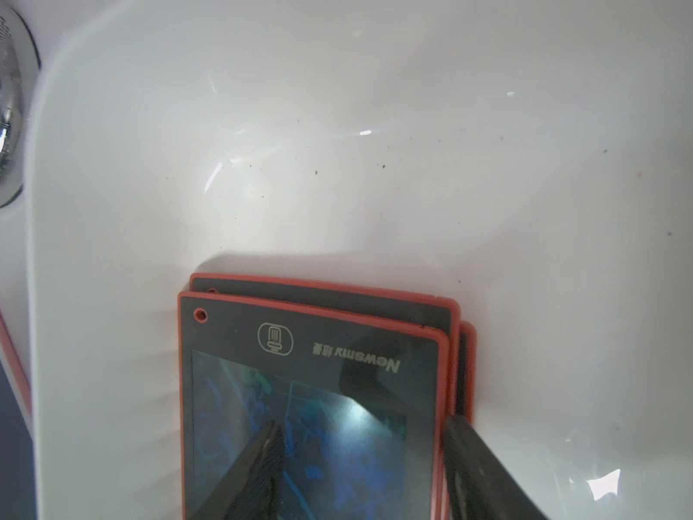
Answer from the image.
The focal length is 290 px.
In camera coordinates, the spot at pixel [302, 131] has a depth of 11.4 centimetres.
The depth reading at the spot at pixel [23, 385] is 19.2 centimetres.
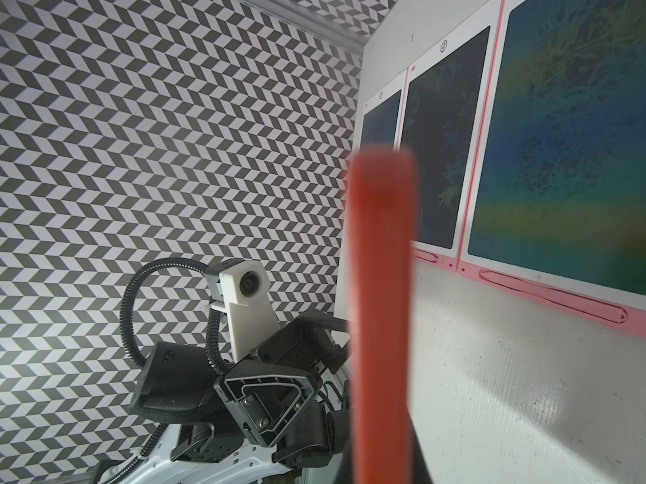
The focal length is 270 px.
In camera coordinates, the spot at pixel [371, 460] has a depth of 5.9 centimetres.
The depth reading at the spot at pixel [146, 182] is 61.2 centimetres.
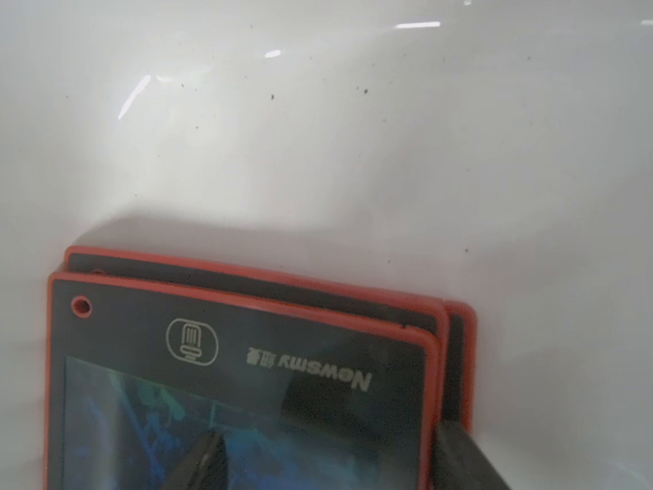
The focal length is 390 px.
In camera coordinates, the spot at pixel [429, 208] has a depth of 10.9 centimetres.
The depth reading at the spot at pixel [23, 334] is 12.9 centimetres.
